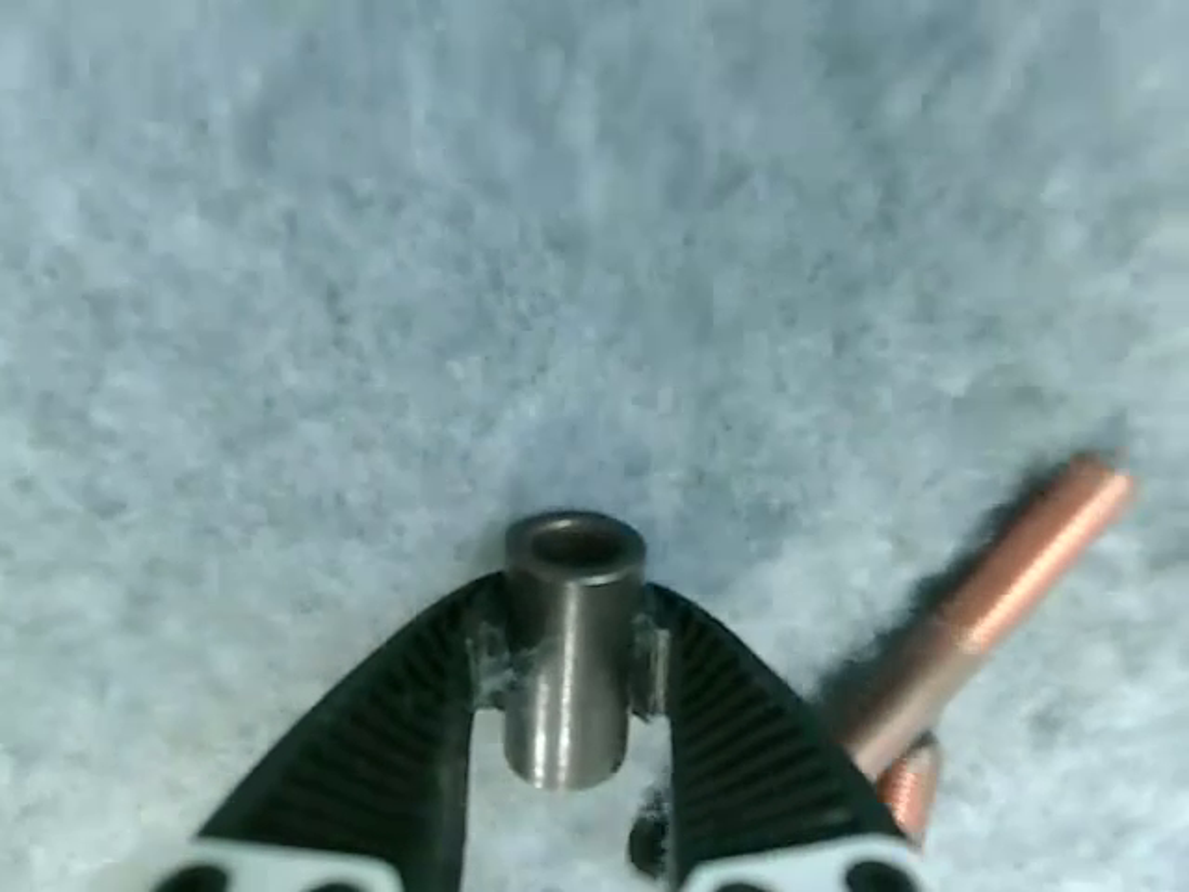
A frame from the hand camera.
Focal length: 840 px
Can u tell how long the sleeve is
About 1.5 inches.
Judging by the image, how wide do you think the sleeve is?
Maybe 0.7 inches.
What distance separates the sleeve at (573, 671) from the nearby bolt at (994, 595)?
Around 2.2 inches, point to point.
What distance is the sleeve from the camera at?
4.2 inches.
Depth reading at the nearby bolt?
It's roughly 4.4 inches from the lens.
